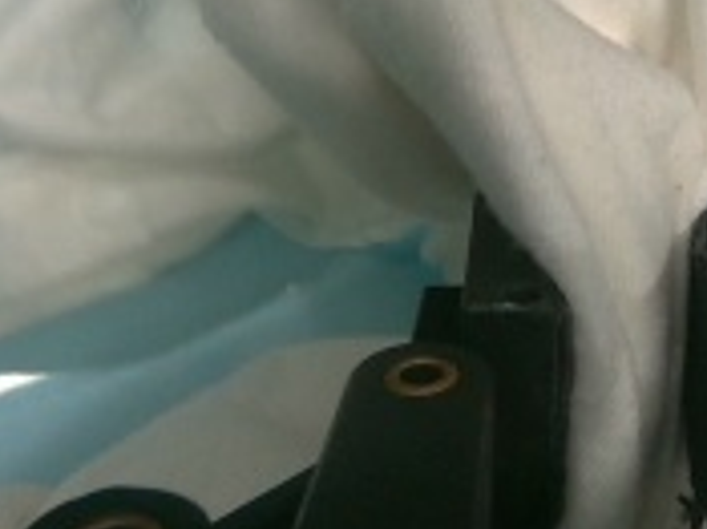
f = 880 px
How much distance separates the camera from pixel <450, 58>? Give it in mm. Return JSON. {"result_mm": 84}
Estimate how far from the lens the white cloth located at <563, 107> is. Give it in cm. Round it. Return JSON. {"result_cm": 9}
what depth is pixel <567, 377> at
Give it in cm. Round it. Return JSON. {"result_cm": 8}
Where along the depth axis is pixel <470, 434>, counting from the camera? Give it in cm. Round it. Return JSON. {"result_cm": 7}
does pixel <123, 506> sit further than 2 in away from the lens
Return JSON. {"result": true}
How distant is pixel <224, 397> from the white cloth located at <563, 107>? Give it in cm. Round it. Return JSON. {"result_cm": 12}
